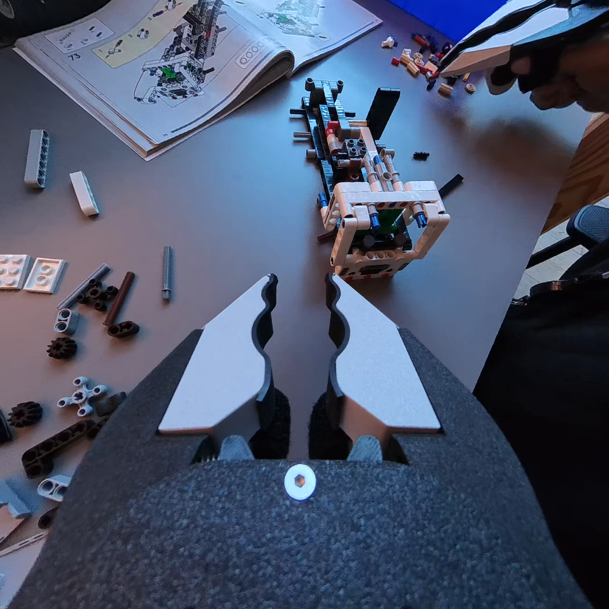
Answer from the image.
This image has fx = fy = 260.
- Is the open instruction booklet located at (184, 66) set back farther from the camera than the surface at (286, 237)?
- yes
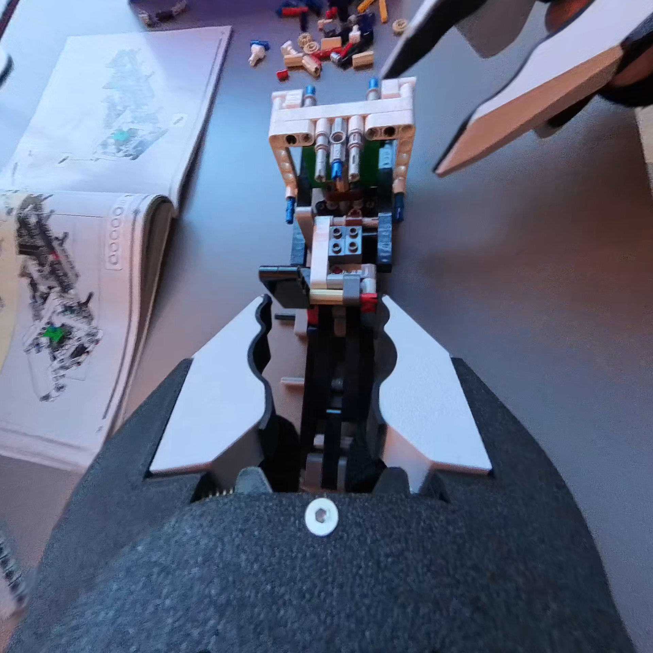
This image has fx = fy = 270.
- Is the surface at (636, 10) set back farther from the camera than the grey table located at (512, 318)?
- no
